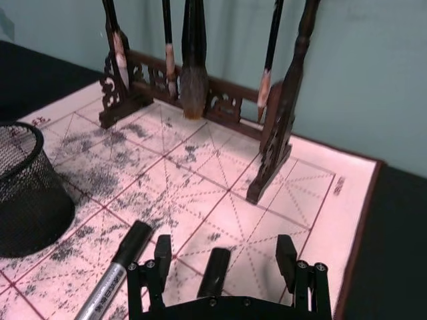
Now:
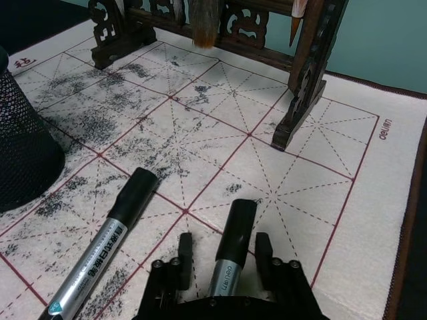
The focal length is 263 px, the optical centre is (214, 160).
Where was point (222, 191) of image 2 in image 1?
[204, 240]
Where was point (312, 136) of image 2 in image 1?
[280, 191]
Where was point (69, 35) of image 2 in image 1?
[78, 96]
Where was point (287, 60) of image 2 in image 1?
[257, 133]
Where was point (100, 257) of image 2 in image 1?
[105, 295]
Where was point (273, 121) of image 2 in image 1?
[248, 178]
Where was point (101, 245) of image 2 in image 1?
[106, 285]
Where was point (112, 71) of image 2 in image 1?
[115, 131]
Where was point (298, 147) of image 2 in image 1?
[268, 201]
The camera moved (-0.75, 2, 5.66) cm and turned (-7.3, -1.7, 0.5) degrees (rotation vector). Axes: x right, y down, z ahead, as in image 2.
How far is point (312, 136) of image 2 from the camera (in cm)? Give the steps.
Same point in image 1: (280, 191)
Lens distortion: small
With the camera's turn undone = (280, 191) rotated by (7.3, 1.7, -0.5) degrees = (288, 157)
Disparity in x = 288 - 312 = -24 px
Pixels from centre = 288 - 214 = 74 px
Depth = (focal length × move right - pixels from centre × move ahead) / disparity = (263 × (-0.75) - 74 × 5.66) / (-24) = (-197.25 - 418.84) / (-24) = -616.09 / (-24) = 25.7 cm
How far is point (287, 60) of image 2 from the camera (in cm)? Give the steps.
Same point in image 1: (257, 133)
Lens distortion: small
With the camera's turn undone = (257, 133) rotated by (7.3, 1.7, -0.5) degrees = (266, 98)
Disparity in y = 98 - 60 = 38 px
Pixels from centre = 98 - 160 = -62 px
Depth = (focal length × move down - pixels from centre × move ahead) / disparity = (263 × 2 - (-62) × 5.66) / 38 = (526 - (-350.92)) / 38 = 876.92 / 38 = 23.1 cm
